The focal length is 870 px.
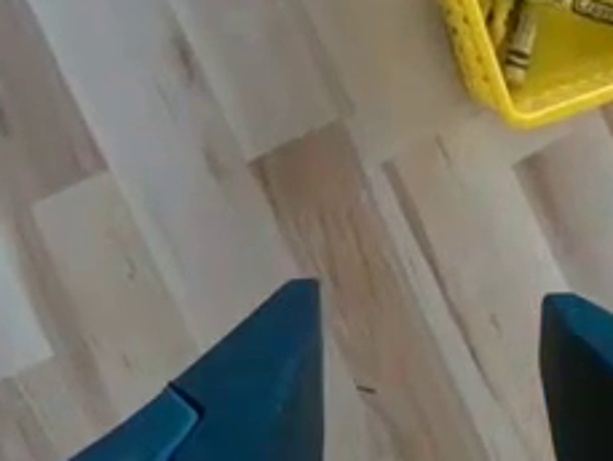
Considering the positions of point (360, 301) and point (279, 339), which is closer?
point (279, 339)

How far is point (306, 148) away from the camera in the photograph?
0.319 m

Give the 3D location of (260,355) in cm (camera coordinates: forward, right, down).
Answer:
(8.4, -0.4, 1.2)

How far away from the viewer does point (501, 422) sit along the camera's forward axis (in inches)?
13.06

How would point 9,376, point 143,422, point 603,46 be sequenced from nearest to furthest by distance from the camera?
1. point 143,422
2. point 9,376
3. point 603,46

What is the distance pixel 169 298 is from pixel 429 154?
109 millimetres

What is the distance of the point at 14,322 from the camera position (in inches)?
12.06

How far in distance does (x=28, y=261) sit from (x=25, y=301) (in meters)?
0.014

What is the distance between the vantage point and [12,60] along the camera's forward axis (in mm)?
305

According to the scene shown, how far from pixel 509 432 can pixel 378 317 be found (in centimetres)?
6.8

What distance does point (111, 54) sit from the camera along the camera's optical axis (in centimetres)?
30.9

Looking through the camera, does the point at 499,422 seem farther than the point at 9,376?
Yes

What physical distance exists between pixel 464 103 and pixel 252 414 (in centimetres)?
27.2

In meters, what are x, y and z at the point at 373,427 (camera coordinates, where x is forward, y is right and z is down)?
(0.324, 0.025, 0.072)

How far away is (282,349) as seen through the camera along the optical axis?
84 millimetres

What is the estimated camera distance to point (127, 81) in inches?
12.21

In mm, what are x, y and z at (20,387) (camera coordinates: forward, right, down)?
(307, -97, 53)

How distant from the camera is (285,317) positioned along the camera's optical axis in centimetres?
9.4

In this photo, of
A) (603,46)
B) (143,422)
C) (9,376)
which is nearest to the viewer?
(143,422)

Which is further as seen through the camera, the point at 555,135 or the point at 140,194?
the point at 555,135

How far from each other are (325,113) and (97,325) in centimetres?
11.0

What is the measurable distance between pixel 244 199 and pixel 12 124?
0.084 metres

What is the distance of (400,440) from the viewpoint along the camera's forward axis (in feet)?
1.070
